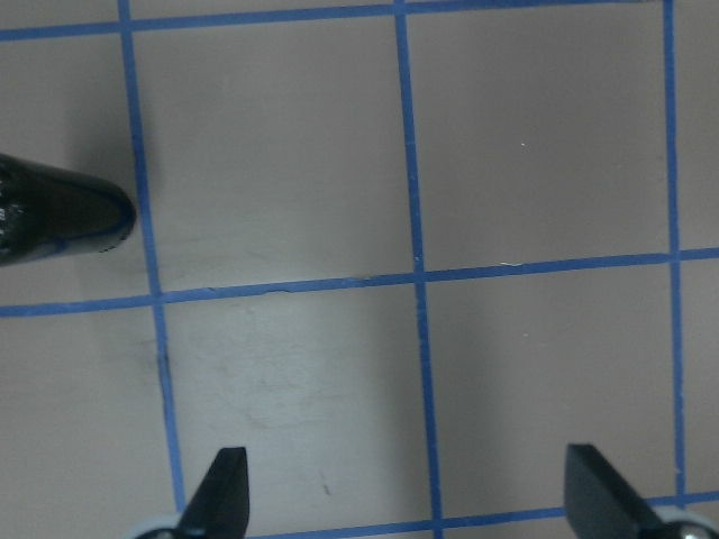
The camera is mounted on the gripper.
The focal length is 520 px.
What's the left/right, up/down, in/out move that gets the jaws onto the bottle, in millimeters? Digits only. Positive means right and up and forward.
[-214, 77, 193]

